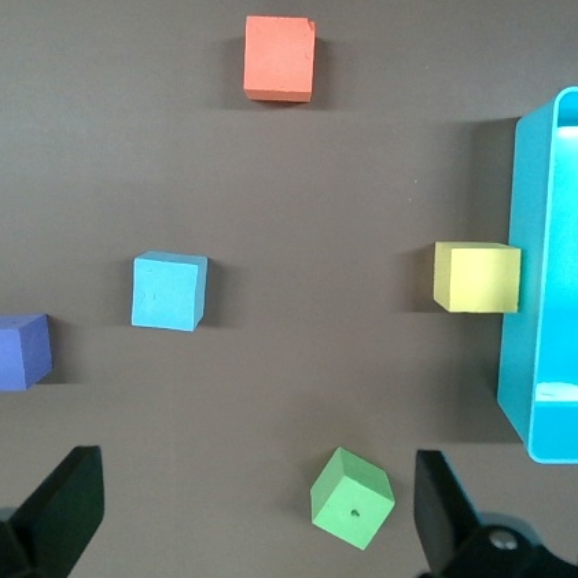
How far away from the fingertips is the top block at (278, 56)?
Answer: 14.8 inches.
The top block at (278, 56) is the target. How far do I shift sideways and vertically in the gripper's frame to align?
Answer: Left: 0.2 inches, up: 8.1 inches.
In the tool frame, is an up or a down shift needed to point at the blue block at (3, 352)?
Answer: Down.
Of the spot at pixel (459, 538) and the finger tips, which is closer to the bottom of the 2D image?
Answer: The spot at pixel (459, 538).
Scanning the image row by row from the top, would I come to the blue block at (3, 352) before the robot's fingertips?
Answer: Yes.
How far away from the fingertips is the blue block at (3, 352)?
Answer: 16.6 inches.
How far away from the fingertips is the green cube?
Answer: 15.4 inches.
